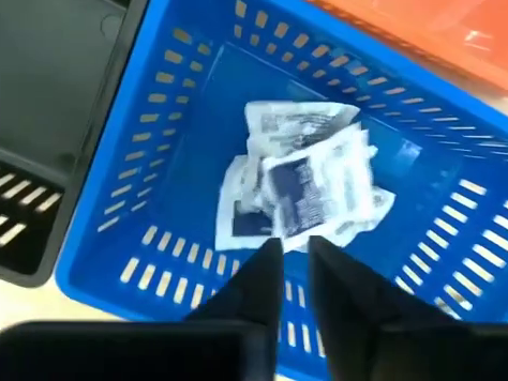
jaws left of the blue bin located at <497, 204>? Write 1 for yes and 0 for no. 1
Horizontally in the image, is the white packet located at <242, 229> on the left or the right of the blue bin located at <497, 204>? Left.
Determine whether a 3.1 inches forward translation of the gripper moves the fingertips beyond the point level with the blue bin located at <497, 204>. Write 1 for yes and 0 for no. 1
